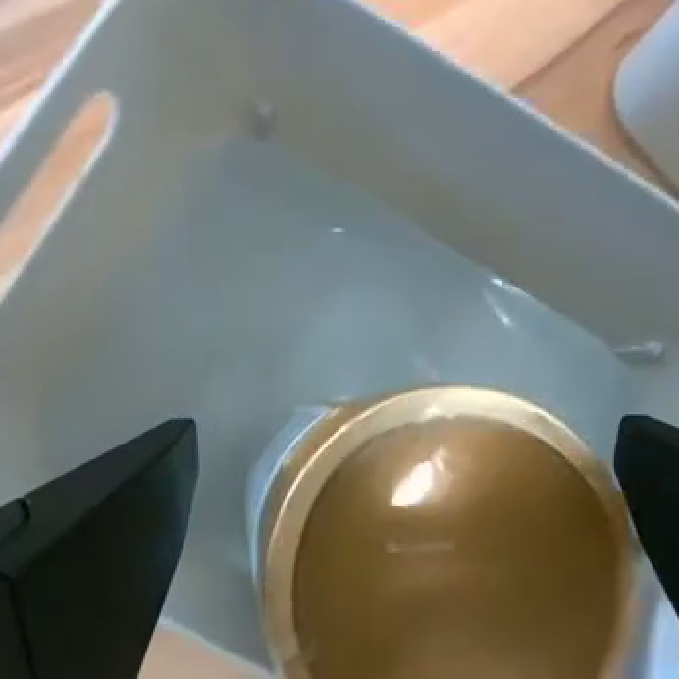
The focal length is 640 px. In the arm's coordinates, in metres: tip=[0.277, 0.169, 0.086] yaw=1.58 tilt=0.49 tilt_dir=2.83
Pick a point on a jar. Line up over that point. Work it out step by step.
Jar: pixel (450, 528)
Where the gripper would land: (409, 442)
Gap right in the image ≈ 0.003 m
Gap up in the image ≈ -0.012 m
Image right, in the arm's axes = (cos(yaw), sin(yaw)) = (cos(1.58), sin(1.58)) = (-0.009, 1.000)
Image up, in the arm's axes = (-sin(yaw), cos(yaw)) = (-1.000, -0.009)
Move = gap right × image right + gap up × image up = 0.003 × (-0.009, 1.000) + (-0.012) × (-1.000, -0.009) = (0.012, 0.003) m
Goal = tip + move = (0.277, 0.169) + (0.012, 0.003) = (0.289, 0.172) m
Distance to move = √(0.012² + 0.003²) = 0.012 m
Lined up already (within 0.02 m)? 0.012 < 0.02, so yes
